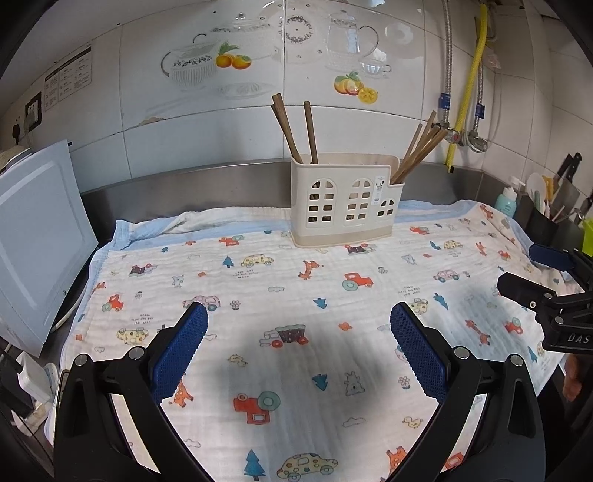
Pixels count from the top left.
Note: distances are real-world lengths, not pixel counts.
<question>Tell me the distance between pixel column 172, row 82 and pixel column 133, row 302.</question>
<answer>About 15.1 inches</answer>
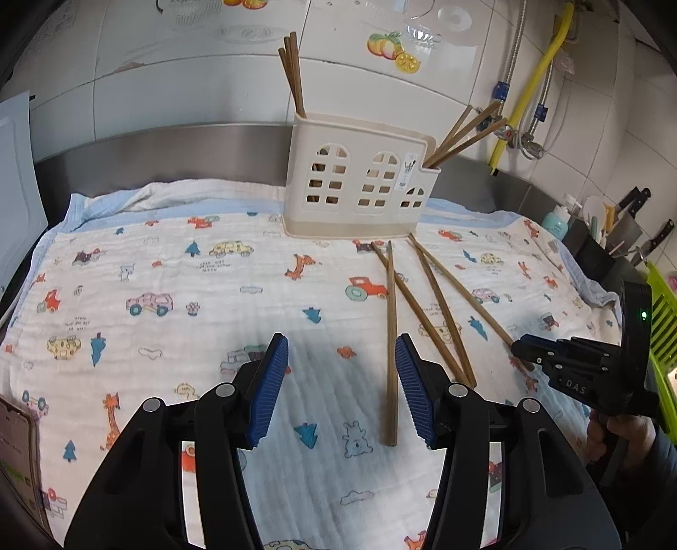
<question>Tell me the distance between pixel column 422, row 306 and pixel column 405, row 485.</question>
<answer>About 7.0 inches</answer>
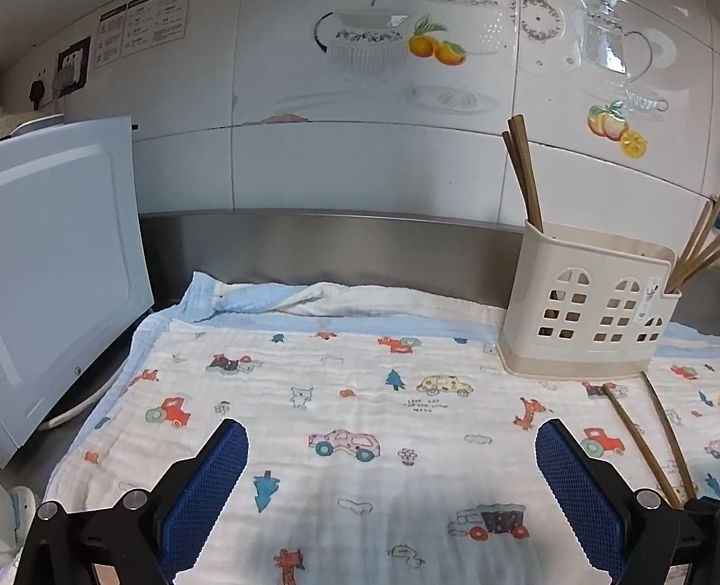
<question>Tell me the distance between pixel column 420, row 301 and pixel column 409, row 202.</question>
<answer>About 4.7 inches</answer>
